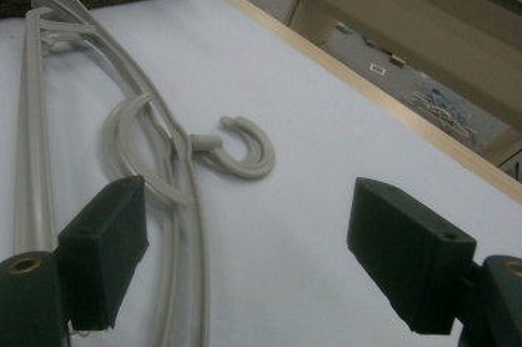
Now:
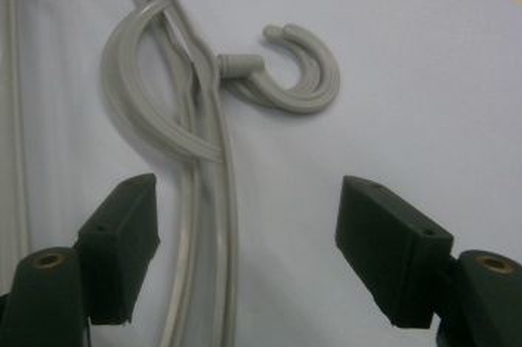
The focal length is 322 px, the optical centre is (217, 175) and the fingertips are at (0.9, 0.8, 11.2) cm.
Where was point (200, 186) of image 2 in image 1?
[179, 228]
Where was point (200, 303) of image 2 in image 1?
[180, 317]
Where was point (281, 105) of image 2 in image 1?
[235, 172]
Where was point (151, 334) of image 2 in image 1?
[141, 346]
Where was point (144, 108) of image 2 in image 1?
[136, 168]
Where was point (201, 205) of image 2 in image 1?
[179, 243]
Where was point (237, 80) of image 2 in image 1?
[202, 153]
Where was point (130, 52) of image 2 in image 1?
[128, 126]
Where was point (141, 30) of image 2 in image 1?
[135, 112]
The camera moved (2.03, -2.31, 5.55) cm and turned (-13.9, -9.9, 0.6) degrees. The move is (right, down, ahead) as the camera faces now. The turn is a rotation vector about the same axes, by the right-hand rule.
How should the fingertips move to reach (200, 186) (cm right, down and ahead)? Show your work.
Same point in image 1: (179, 228)
Lens distortion: small
Without the rotation = (179, 228) rotated by (13.9, 9.9, -0.6) degrees = (235, 149)
Shift in y = 149 - 186 = -37 px
Pixels from centre = 149 - 175 = -26 px
Depth = (focal length × move down - pixels from centre × move ahead) / shift = (322 × (-2.31) - (-26) × 5.55) / (-37) = (-743.82 - (-144.3)) / (-37) = -599.52 / (-37) = 16.2 cm
Right of the camera = (x - centre x) × depth / focal length = (200 - 217) × 16.2 / 322 = -0.9 cm
Down from the camera = (y - centre y) × depth / focal length = (186 - 175) × 16.2 / 322 = 0.6 cm
Offset = (right, down, depth) - fingertips = (-0.9, 0.6, 16.2) - (0.9, 0.8, 11.2) = (-1.8, -0.2, 5.0) cm
Between the fingers? no
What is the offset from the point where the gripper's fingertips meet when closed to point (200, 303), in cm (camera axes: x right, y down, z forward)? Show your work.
Same point in image 1: (180, 317)
Lens distortion: small
Without the rotation = (180, 317) rotated by (13.9, 9.9, -0.6) degrees = (238, 231)
Shift in y = 231 - 303 = -72 px
Pixels from centre = 231 - 175 = 56 px
Depth = (focal length × move down - pixels from centre × move ahead) / shift = (322 × (-2.31) - 56 × 5.55) / (-72) = (-743.82 - 310.8) / (-72) = -1054.62 / (-72) = 14.6 cm
Right of the camera = (x - centre x) × depth / focal length = (200 - 217) × 14.6 / 322 = -0.8 cm
Down from the camera = (y - centre y) × depth / focal length = (303 - 175) × 14.6 / 322 = 5.8 cm
Offset = (right, down, depth) - fingertips = (-0.8, 5.8, 14.6) - (0.9, 0.8, 11.2) = (-1.7, 5.0, 3.4) cm
Between the fingers? no
